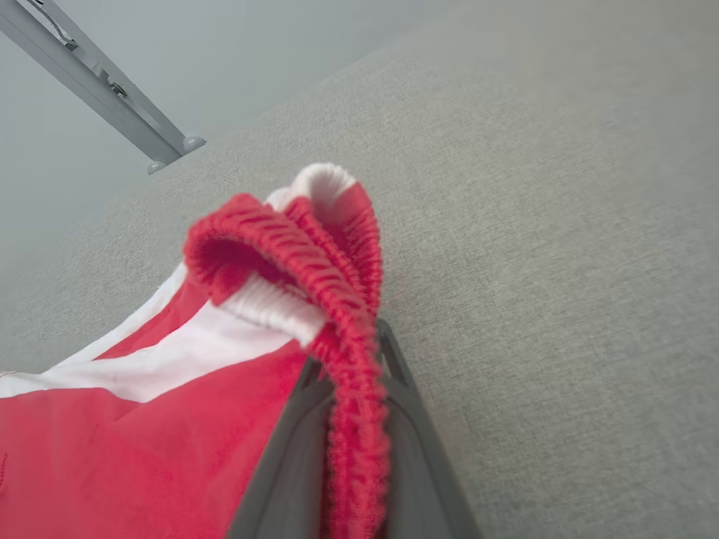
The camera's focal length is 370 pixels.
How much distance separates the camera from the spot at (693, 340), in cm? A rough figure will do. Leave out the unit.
12
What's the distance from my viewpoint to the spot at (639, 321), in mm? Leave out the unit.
124
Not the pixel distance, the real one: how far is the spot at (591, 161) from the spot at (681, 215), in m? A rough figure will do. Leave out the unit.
0.04
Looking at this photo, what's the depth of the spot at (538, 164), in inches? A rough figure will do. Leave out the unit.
7
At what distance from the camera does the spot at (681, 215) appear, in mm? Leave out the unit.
135
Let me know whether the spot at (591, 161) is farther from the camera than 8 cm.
Yes.
